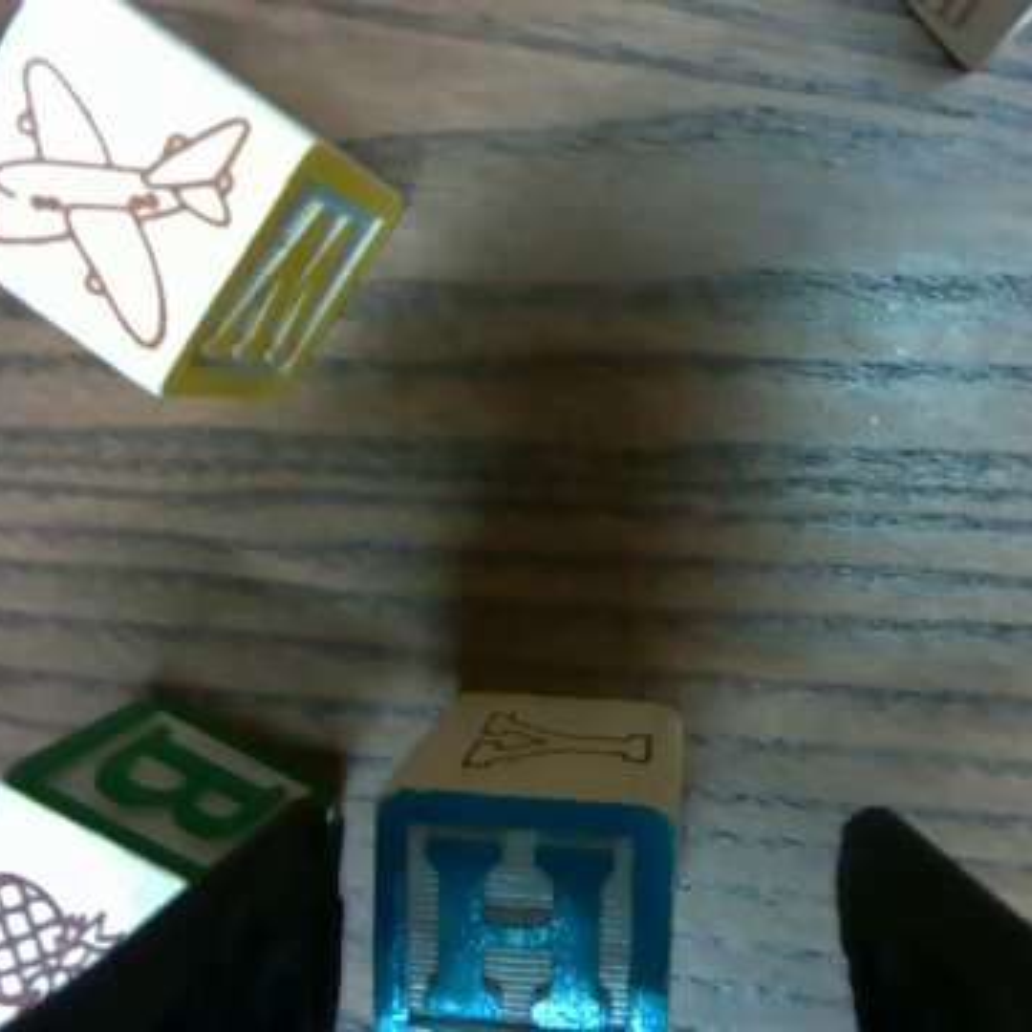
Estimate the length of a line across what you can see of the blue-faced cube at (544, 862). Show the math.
Physical size ≈ 2.8 cm
Opposite edges: (376, 862), (675, 862)
Apparent size = 675 - 376 = 299 px
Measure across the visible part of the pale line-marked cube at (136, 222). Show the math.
Physical size ≈ 2.9 cm
Opposite edges: (64, 328), (235, 81)
Apparent size = √((235 - 64)² + (328 - 81)²) = 300 px
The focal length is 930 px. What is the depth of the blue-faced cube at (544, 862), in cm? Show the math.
Distance from the camera = focal length × physical size / apparent size = 930 × 2.8 / 299 = 8.7 cm
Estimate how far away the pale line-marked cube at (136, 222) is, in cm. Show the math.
Distance from the camera = focal length × physical size / apparent size = 930 × 2.9 / 300 = 9.0 cm
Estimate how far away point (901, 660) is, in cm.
11.6
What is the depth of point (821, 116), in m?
0.109
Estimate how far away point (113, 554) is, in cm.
12.3
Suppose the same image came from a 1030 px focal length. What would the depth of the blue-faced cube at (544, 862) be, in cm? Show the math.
Distance from the camera = focal length × physical size / apparent size = 1030 × 2.8 / 299 = 9.6 cm
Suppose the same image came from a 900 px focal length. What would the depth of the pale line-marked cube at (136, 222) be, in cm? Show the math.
Distance from the camera = focal length × physical size / apparent size = 900 × 2.9 / 300 = 8.7 cm
